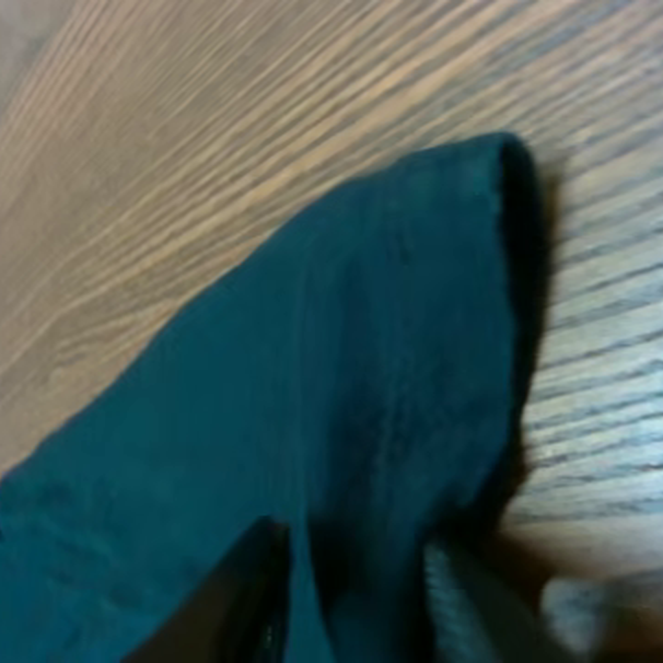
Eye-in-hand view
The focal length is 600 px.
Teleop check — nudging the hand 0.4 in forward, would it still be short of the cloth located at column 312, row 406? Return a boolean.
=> True
